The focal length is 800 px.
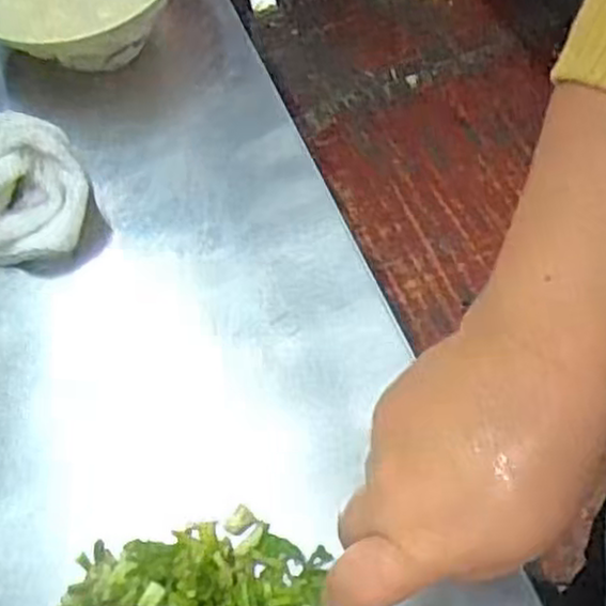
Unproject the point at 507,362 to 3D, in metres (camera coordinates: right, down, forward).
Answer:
(0.070, 0.020, 0.278)

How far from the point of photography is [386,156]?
158.5cm

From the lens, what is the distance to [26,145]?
0.529 metres

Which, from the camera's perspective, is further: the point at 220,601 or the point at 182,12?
the point at 182,12

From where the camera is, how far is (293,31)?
1683 mm

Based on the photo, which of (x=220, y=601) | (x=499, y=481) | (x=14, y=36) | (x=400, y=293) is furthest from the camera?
(x=400, y=293)

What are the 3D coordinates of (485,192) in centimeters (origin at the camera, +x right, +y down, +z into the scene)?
(34.9, -21.2, 151.8)

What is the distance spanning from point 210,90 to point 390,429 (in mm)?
419

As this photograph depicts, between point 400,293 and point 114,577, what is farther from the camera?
point 400,293

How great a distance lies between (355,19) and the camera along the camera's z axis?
5.700 ft

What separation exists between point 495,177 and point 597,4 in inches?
50.11

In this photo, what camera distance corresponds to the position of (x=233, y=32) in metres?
0.656

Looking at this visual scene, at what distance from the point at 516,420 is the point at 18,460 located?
1.105ft

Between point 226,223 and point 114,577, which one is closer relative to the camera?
point 114,577

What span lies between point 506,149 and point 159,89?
105.0cm

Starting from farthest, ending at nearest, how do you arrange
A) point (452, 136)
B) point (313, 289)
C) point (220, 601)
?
1. point (452, 136)
2. point (313, 289)
3. point (220, 601)

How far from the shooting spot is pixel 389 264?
144.8 cm

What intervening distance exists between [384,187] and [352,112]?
223 mm

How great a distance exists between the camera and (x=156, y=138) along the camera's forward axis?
61.8 centimetres

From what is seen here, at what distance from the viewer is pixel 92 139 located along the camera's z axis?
60.2 cm

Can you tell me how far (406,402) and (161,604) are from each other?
0.194 meters

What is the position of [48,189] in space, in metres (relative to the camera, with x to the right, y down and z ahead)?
(-0.176, -0.079, 0.547)

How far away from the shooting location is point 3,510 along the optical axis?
47.8cm
